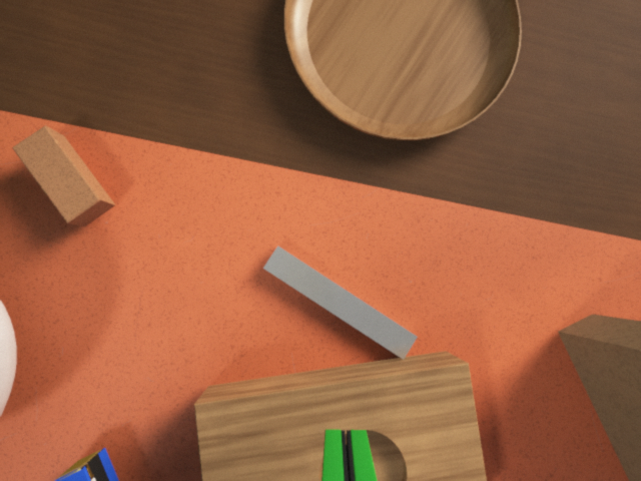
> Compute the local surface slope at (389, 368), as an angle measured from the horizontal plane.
Around 90 deg.
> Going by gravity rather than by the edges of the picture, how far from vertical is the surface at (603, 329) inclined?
Around 0 deg.
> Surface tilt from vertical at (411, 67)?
Around 90 deg.
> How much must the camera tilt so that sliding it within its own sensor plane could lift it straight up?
Around 84 deg.
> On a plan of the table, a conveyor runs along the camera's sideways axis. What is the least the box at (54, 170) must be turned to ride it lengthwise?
Around 53 deg.
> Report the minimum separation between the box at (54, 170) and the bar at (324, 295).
Around 10cm.
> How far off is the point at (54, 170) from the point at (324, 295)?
Around 17cm.
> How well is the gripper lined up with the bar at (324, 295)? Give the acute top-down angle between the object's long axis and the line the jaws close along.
Around 33 deg.
